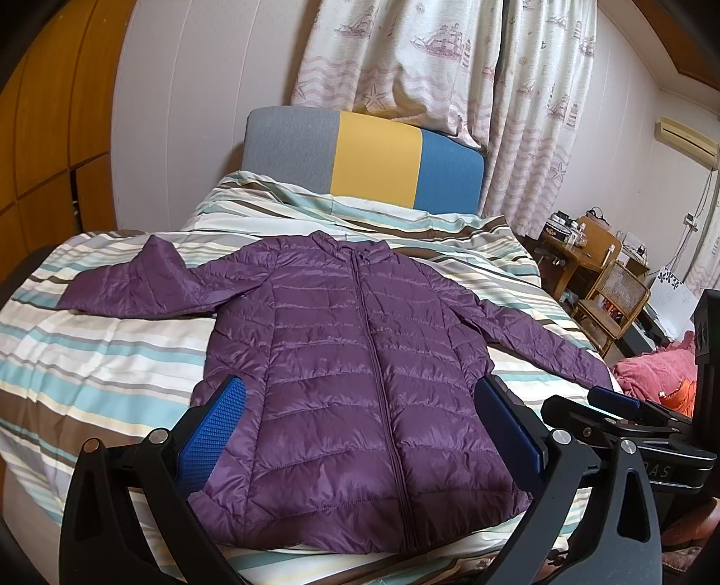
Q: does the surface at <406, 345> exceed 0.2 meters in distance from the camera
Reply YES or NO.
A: YES
